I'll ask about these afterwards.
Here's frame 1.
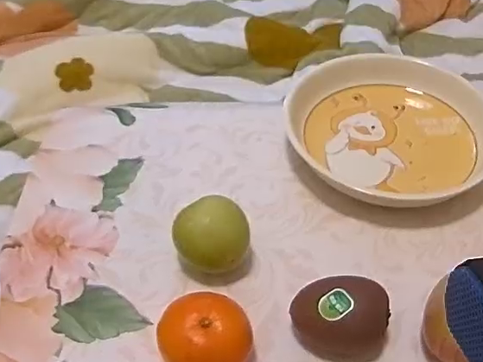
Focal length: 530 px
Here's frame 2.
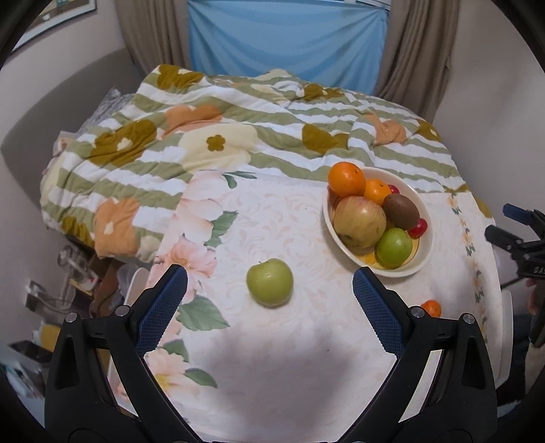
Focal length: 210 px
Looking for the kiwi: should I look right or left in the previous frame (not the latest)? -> right
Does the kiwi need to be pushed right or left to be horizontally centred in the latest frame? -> left
